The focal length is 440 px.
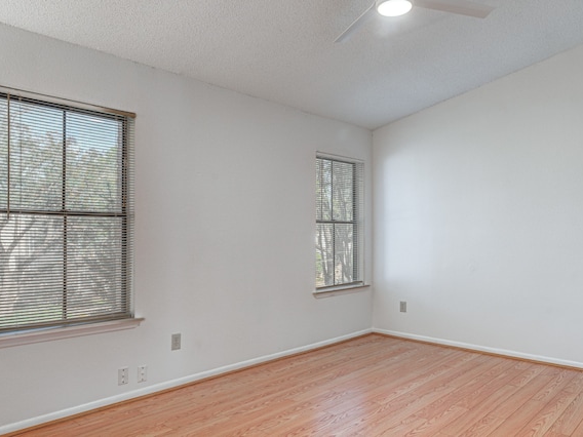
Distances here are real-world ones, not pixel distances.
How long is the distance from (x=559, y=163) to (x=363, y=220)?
2142 millimetres

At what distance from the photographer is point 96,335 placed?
3040 mm

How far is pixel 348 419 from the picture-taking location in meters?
2.89

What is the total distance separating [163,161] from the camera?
343 cm

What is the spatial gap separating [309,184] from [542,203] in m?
2.26

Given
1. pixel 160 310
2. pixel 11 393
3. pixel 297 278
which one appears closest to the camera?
pixel 11 393

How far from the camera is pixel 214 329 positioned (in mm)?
3735

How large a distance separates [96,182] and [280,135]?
1852 mm

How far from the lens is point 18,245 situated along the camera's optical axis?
2.76m

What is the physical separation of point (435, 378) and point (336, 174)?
241 centimetres

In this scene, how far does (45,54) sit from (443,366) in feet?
13.1

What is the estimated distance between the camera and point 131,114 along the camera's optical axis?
10.7 feet

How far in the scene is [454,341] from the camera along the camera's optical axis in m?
4.72

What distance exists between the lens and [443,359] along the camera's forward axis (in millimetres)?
4267

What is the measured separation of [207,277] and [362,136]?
2.71 m

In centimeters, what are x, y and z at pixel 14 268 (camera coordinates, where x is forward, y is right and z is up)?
(275, -169, -30)

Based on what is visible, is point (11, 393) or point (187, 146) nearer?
point (11, 393)

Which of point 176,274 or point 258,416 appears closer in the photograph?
point 258,416

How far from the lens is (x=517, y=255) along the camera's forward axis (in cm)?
430

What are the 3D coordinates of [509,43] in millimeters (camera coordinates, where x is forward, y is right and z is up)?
(3721, 1856, 1489)

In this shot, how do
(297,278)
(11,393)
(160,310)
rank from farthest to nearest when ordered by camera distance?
1. (297,278)
2. (160,310)
3. (11,393)

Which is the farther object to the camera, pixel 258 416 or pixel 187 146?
pixel 187 146

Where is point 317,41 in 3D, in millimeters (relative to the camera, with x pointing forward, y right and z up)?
(3315, 197, 1328)
